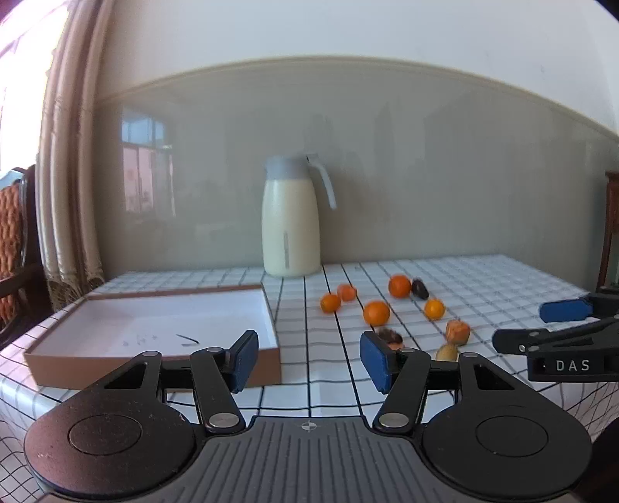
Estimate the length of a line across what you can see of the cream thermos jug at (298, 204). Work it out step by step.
Actual span ≈ 27.2 cm
Endpoints: (298, 155), (298, 275)
Span in pixels = 275 - 155 = 120 px
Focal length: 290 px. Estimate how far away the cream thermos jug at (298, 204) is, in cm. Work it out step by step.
Depth = focal length × actual span / span in pixels = 290 × 27.2 / 120 = 65.7 cm
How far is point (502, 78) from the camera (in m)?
0.650
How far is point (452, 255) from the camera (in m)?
0.786
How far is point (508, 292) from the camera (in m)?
0.499
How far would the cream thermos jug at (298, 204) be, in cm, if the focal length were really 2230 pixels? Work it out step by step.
Depth = focal length × actual span / span in pixels = 2230 × 27.2 / 120 = 505.5 cm
